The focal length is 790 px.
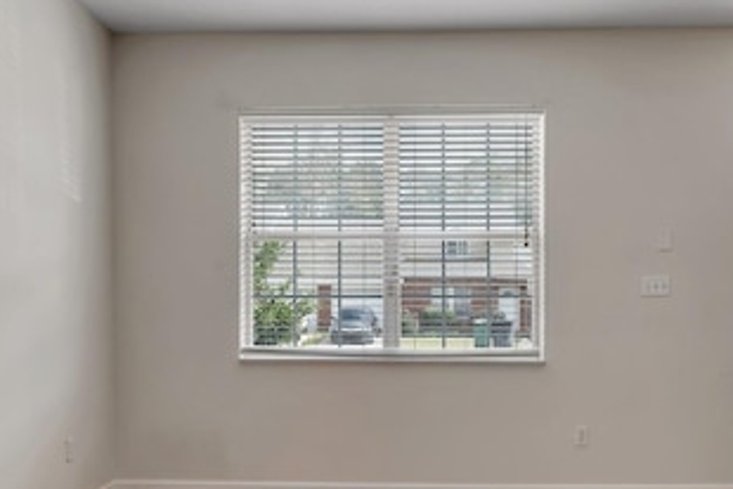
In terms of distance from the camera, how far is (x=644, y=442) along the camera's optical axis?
14.1 ft

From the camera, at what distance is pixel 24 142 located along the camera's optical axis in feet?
12.3

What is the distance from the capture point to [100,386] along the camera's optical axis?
4422 millimetres

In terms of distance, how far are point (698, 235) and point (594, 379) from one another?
100 cm

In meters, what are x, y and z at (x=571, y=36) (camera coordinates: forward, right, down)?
(4.58, 1.16, -1.15)

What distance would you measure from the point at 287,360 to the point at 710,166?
263 centimetres

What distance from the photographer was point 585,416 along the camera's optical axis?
14.3 feet

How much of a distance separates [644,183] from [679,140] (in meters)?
0.31

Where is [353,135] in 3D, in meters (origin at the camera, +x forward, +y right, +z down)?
(4.71, -0.07, -0.61)

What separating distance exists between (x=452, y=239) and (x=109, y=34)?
2267mm

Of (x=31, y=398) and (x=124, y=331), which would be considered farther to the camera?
(x=124, y=331)

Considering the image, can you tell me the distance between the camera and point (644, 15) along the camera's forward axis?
436 cm

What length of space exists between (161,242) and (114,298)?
0.43 meters

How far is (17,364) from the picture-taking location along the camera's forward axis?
3561 mm

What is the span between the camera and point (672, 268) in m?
4.40

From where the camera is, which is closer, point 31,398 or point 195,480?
point 31,398

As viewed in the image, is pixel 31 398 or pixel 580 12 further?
pixel 580 12

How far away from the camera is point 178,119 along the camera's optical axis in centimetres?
473

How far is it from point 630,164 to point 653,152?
15cm

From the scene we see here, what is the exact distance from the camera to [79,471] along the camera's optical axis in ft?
13.5

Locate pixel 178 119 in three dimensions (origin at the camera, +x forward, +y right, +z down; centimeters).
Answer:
(473, -106, -69)
